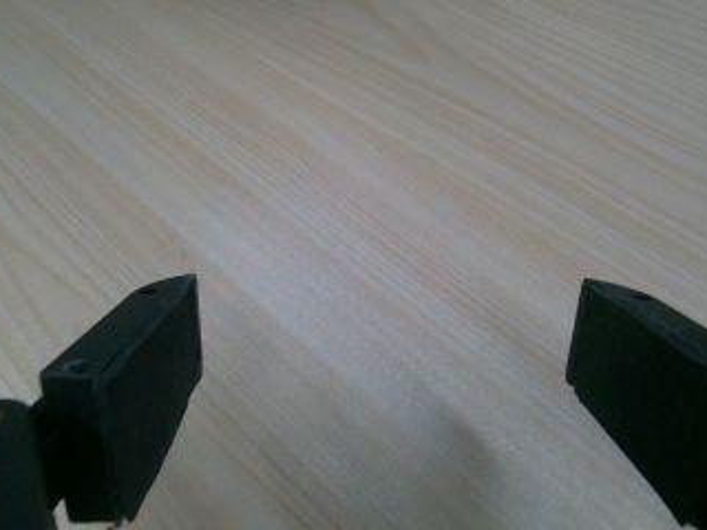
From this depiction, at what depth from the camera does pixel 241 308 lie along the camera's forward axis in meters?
0.138

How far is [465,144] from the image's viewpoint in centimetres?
18.3

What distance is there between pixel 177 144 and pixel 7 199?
56 millimetres

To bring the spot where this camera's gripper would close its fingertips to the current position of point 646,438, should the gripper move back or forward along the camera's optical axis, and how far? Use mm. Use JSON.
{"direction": "back", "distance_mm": 36}

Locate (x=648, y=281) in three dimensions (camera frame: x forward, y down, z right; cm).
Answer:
(15.8, 0.5, 9.5)

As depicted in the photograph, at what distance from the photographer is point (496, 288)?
150 millimetres

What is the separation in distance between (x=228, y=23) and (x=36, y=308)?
14.6cm

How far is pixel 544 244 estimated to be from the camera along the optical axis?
16.1 cm

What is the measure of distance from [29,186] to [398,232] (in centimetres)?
12.2

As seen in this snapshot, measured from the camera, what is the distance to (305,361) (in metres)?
0.131

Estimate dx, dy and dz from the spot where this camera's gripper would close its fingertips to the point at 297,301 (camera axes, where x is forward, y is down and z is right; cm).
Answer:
(2.8, 0.4, -2.2)

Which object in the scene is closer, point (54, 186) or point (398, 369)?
point (398, 369)

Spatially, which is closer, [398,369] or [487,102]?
[398,369]

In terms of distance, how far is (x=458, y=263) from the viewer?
0.503 feet

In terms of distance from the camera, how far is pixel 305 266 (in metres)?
0.147

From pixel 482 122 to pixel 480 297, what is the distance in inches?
3.13

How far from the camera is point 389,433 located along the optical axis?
123 mm

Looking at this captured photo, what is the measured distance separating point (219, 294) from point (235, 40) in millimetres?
123

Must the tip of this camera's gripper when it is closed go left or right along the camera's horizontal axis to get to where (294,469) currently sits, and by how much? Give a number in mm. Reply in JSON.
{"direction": "left", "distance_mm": 19}

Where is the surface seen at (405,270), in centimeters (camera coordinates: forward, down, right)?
(15.0, 0.2, 1.6)

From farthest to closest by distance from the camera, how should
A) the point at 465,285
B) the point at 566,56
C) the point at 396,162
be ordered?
the point at 566,56 > the point at 396,162 > the point at 465,285

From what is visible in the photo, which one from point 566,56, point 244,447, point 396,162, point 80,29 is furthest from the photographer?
point 566,56

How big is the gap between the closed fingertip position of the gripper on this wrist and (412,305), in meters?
0.034

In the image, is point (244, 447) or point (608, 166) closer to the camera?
point (244, 447)

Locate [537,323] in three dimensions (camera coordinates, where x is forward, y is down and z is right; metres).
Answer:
(0.145, 0.017, 0.055)

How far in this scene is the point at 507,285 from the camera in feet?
0.495

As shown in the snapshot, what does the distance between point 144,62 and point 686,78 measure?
0.237m
